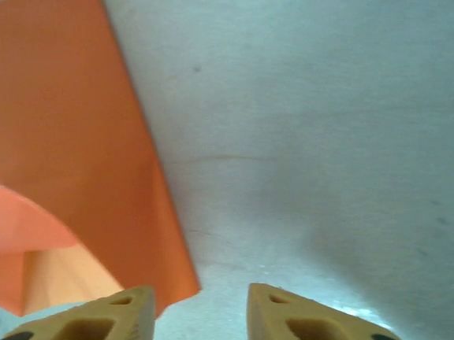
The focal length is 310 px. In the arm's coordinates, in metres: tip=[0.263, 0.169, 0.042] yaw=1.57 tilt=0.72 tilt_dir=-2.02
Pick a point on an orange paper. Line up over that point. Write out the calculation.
Orange paper: pixel (48, 114)
Spot straight below the gripper: (254, 263)
Gap right in the picture: about -0.054 m
Gap up in the picture: about 0.056 m
Picture right, in the arm's axes = (cos(yaw), sin(yaw)) = (cos(1.57), sin(1.57)) = (0.001, 1.000)
Picture up, in the arm's axes = (-sin(yaw), cos(yaw)) = (-1.000, 0.001)
Move = gap right * picture right + gap up * picture up = -0.054 * (0.001, 1.000) + 0.056 * (-1.000, 0.001) = (-0.056, -0.054) m
Target = tip + move = (0.263, 0.169) + (-0.056, -0.054) = (0.207, 0.115) m
Distance to move = sqrt((-0.056)^2 + (-0.054)^2) = 0.078 m
Already lined up (within 0.02 m)? 0.078 >= 0.02, so no
